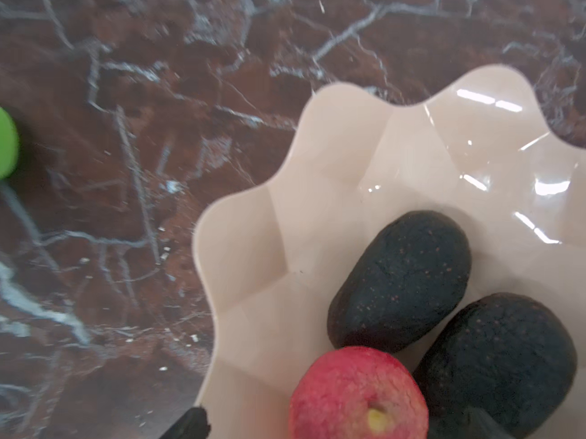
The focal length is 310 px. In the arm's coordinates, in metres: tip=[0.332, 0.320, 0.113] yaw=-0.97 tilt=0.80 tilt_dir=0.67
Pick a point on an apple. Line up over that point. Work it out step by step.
Apple: pixel (357, 423)
Going straight down, the gripper lands at: (332, 410)
Offset right in the image ≈ 0.009 m
Offset up in the image ≈ -0.004 m
Image right, in the arm's axes = (cos(yaw), sin(yaw)) = (cos(-0.97), sin(-0.97)) = (0.565, -0.825)
Image up, in the arm's axes = (-sin(yaw), cos(yaw)) = (0.825, 0.565)
Move = offset right × image right + offset up × image up = 0.009 × (0.565, -0.825) + (-0.004) × (0.825, 0.565) = (0.002, -0.010) m
Goal = tip + move = (0.332, 0.320) + (0.002, -0.010) = (0.334, 0.310) m
Length of the move = √(0.002² + (-0.010)²) = 0.010 m
Lined up before moving (within 0.02 m)? 0.010 < 0.02, so yes
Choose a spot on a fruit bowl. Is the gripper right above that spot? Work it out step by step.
Fruit bowl: pixel (495, 163)
Going straight down, the gripper lands at: (332, 410)
Offset right in the image ≈ 0.099 m
Offset up in the image ≈ 0.123 m
Image right, in the arm's axes = (cos(yaw), sin(yaw)) = (cos(-0.97), sin(-0.97)) = (0.565, -0.825)
Image up, in the arm's axes = (-sin(yaw), cos(yaw)) = (0.825, 0.565)
Move = offset right × image right + offset up × image up = 0.099 × (0.565, -0.825) + 0.123 × (0.825, 0.565) = (0.157, -0.012) m
Goal = tip + move = (0.332, 0.320) + (0.157, -0.012) = (0.489, 0.308) m
Length of the move = √(0.157² + (-0.012)²) = 0.157 m
Lined up (within 0.02 m)? 0.157 ≥ 0.02, so no
